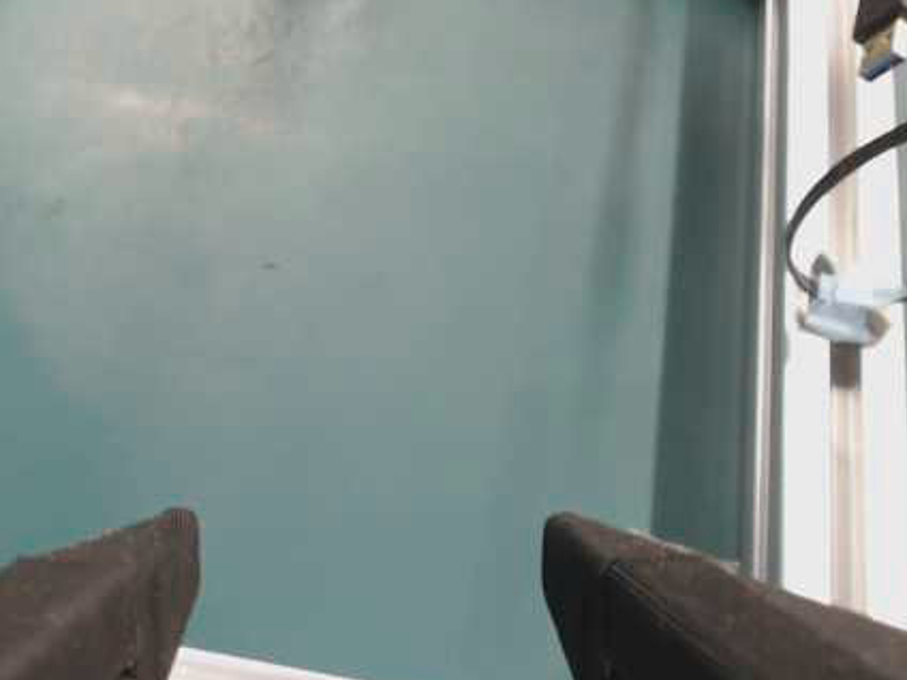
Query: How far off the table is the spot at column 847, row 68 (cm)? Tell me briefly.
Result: Measured up from the table, the spot at column 847, row 68 is at 2.5 cm.
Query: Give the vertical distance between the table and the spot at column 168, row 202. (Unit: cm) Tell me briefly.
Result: Relative to the table, the height of the spot at column 168, row 202 is 0.0 cm.
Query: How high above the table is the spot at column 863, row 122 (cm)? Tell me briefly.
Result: The spot at column 863, row 122 is 2.6 cm above the table.
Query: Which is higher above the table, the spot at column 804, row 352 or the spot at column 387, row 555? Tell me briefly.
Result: The one that's higher is the spot at column 804, row 352.
